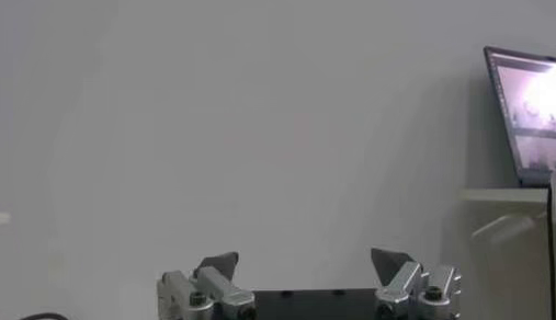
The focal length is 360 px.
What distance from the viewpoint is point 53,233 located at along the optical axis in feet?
1.587

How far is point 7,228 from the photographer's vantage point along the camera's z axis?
0.474 metres

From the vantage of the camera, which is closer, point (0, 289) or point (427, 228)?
point (0, 289)

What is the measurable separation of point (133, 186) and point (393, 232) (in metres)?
0.399

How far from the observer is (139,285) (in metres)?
0.501

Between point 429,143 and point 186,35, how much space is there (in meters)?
0.414

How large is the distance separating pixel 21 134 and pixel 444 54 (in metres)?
0.646

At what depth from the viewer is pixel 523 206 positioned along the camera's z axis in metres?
0.509

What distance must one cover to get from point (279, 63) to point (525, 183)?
40.5cm

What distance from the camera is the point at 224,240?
52.4 centimetres

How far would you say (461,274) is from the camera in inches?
23.09

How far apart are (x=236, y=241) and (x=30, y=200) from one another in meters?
0.274

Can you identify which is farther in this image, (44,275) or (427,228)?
(427,228)

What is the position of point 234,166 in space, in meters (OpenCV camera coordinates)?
(-0.063, 0.009, 0.531)

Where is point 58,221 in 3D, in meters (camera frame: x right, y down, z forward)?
(-0.289, 0.082, 0.486)

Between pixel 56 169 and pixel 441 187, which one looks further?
pixel 441 187

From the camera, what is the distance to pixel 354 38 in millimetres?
579

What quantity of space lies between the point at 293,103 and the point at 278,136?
5.6 centimetres

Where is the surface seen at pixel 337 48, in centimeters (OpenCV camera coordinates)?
(9.4, -17.4, 57.2)

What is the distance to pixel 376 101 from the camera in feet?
1.904

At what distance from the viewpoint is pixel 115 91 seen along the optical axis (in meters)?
0.506
